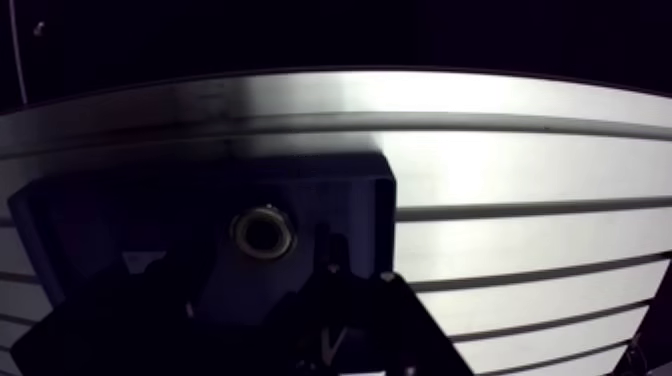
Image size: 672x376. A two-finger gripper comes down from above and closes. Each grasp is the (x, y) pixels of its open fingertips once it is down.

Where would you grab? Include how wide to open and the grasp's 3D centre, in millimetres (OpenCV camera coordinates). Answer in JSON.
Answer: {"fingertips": [[213, 216], [317, 241]], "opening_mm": 55, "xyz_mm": [-34, 16, 193]}

